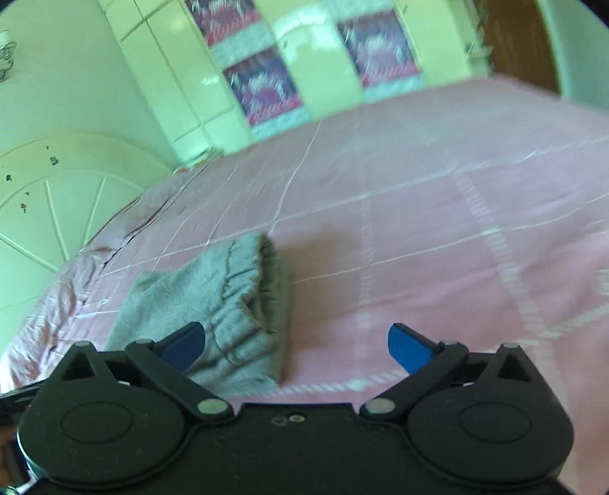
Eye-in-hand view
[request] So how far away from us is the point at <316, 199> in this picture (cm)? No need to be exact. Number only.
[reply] 52
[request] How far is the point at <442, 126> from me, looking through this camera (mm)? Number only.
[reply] 577
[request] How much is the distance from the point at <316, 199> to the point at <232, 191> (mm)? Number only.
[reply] 373
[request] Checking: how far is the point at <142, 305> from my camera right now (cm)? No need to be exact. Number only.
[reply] 38
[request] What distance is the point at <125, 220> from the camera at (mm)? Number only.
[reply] 1035
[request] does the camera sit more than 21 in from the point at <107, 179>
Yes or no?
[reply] yes
